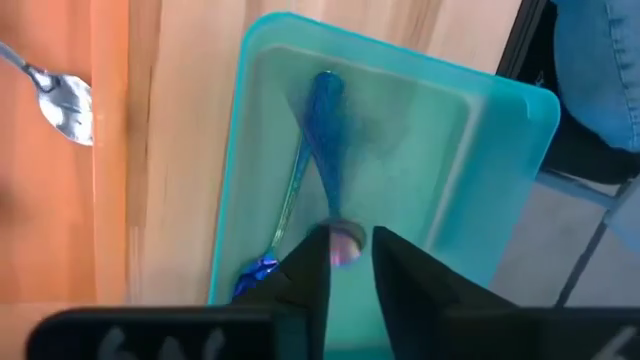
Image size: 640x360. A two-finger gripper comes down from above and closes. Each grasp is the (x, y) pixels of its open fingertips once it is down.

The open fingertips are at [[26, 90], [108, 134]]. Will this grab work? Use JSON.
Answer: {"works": false, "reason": "slips"}

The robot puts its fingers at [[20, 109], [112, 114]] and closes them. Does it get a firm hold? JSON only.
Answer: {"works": true}

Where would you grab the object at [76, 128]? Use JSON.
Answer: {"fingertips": [[77, 46], [80, 165]]}

